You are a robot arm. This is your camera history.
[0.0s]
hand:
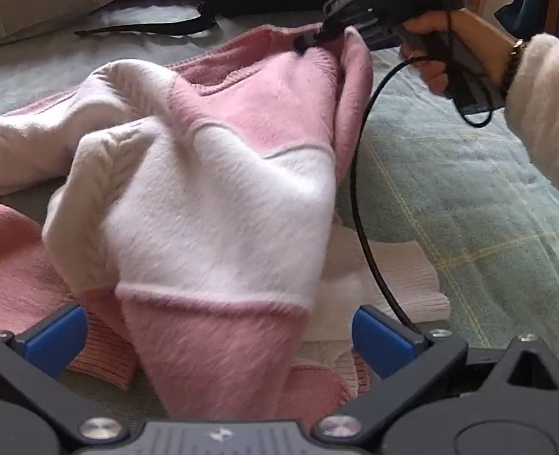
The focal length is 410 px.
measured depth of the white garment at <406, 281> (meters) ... 0.268
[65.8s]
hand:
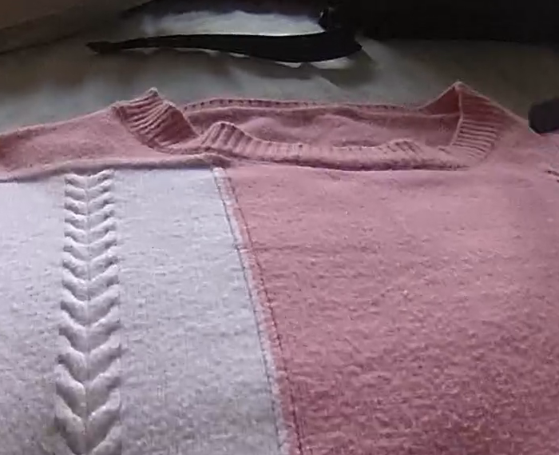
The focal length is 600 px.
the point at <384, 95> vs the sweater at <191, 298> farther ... point at <384, 95>
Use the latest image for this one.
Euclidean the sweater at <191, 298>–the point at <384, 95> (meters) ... 0.255
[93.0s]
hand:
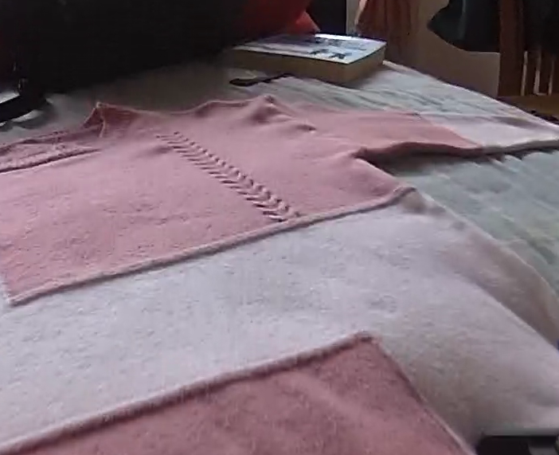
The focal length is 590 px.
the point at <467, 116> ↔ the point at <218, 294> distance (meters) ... 0.520
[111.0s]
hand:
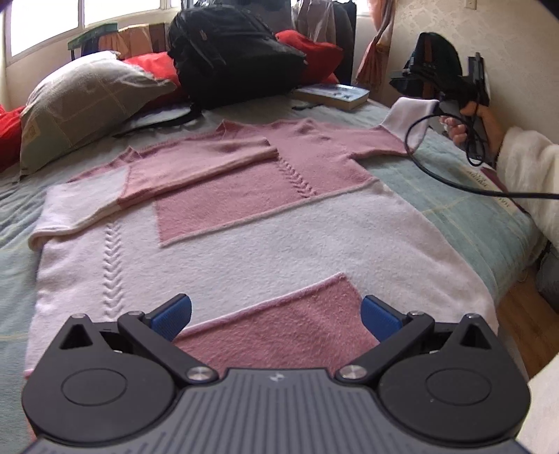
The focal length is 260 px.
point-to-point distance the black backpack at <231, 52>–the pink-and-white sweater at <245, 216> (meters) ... 0.487
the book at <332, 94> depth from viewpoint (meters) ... 0.704
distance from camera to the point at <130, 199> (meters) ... 0.276
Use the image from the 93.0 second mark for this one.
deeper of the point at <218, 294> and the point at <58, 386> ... point at <218, 294>
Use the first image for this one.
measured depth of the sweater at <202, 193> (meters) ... 0.190
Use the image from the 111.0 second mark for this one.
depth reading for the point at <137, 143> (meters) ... 0.451
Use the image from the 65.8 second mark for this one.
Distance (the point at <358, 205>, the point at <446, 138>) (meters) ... 0.112
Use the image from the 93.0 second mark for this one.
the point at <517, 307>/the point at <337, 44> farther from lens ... point at <337, 44>
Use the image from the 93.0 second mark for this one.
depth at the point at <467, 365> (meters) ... 0.265
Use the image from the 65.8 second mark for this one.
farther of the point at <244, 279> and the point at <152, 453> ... point at <244, 279>
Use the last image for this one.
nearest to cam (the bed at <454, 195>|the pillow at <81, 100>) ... bed
